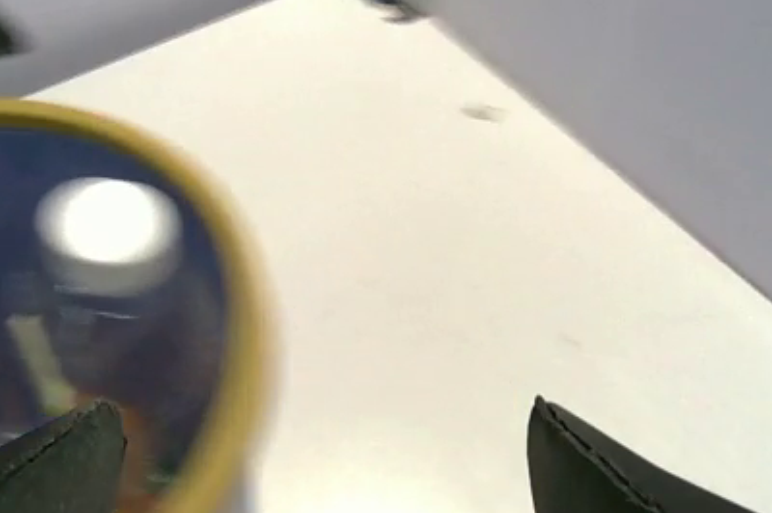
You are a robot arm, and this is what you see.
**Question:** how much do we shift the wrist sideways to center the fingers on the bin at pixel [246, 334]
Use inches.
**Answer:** Left by 1.3 in.

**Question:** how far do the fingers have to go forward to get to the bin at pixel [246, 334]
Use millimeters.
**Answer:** Around 87 mm.

